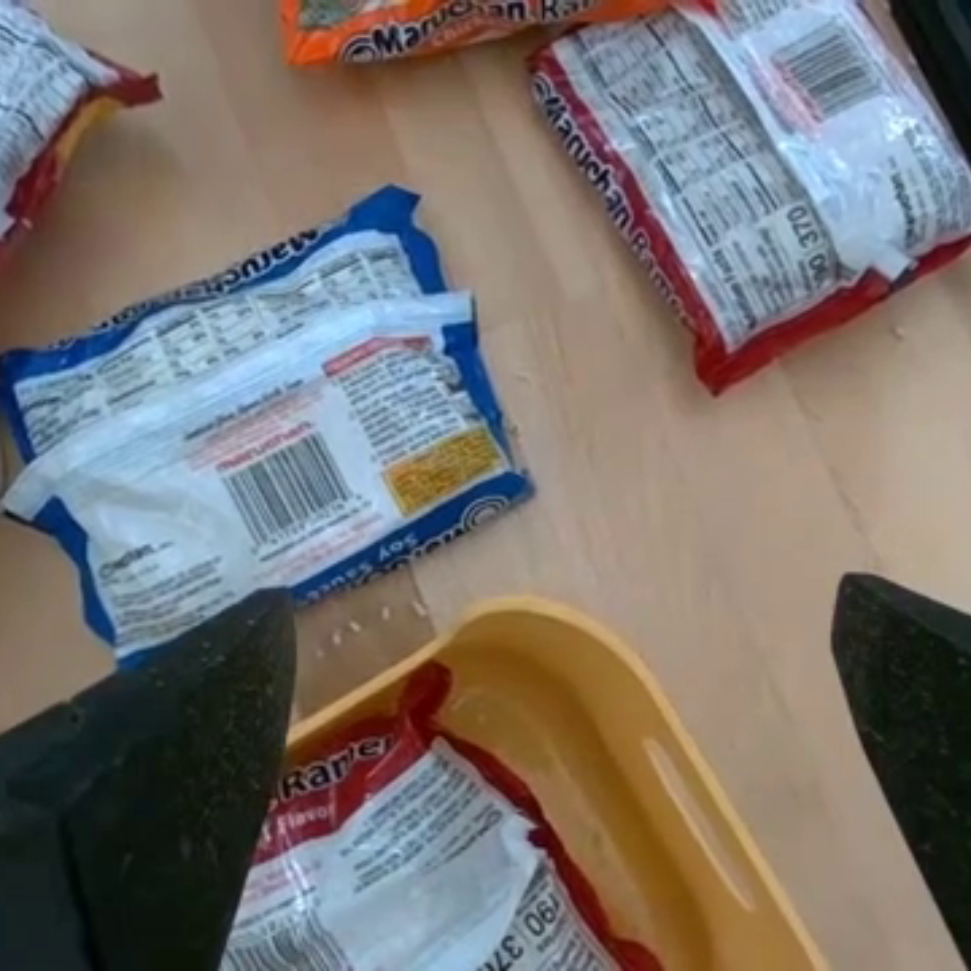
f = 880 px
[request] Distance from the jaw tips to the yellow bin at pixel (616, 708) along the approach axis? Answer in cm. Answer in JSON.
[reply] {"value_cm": 9.5}
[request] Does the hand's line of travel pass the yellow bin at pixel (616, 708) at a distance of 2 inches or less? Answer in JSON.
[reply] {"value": false}
